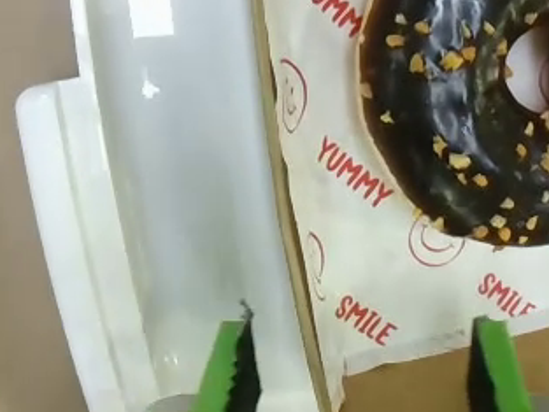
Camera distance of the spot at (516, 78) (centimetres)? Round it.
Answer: around 16 centimeters
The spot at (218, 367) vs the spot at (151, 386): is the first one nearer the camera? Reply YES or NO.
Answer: YES
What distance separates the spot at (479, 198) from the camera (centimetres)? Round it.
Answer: around 14 centimeters
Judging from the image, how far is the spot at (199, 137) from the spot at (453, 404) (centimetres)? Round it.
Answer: around 10 centimeters
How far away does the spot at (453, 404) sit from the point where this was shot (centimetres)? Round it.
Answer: around 17 centimeters
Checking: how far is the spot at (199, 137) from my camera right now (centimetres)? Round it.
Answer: around 16 centimeters
